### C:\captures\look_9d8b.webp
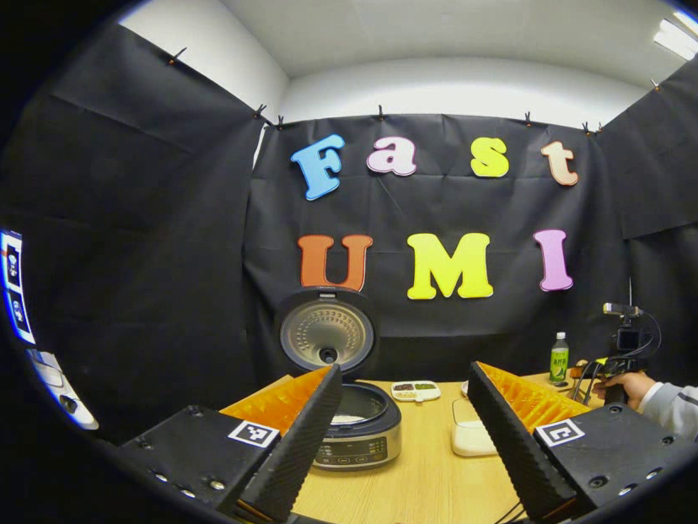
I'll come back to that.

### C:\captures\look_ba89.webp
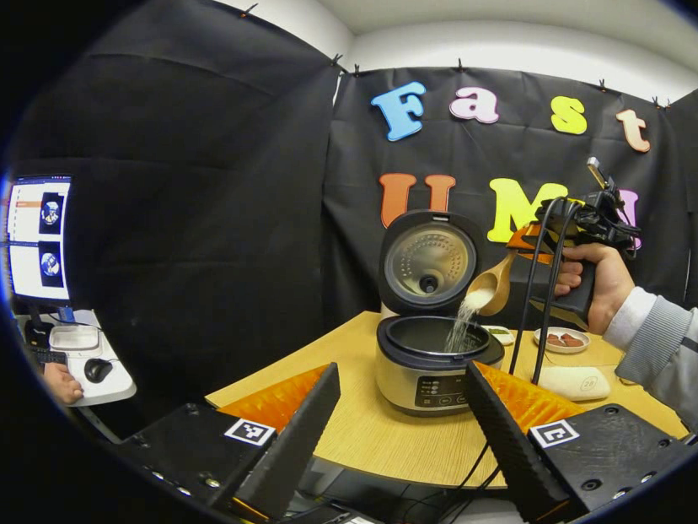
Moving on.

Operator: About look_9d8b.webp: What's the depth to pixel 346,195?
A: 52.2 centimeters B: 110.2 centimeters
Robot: B
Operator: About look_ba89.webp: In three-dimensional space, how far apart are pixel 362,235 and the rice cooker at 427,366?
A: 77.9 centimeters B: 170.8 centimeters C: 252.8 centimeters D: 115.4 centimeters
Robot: A
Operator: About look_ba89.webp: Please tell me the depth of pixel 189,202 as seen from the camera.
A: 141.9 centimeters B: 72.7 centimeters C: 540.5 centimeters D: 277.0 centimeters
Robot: B
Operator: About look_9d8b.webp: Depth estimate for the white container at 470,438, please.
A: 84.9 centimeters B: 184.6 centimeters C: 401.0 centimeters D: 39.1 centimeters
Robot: D
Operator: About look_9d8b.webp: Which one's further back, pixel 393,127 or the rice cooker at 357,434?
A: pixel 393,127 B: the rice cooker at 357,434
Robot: A
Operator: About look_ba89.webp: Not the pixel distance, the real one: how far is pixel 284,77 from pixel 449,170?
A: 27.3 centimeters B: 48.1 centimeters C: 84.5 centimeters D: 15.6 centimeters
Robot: C
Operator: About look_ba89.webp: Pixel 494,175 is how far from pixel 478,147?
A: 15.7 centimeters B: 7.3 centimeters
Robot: A
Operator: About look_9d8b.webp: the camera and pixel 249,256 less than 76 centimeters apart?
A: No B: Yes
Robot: A
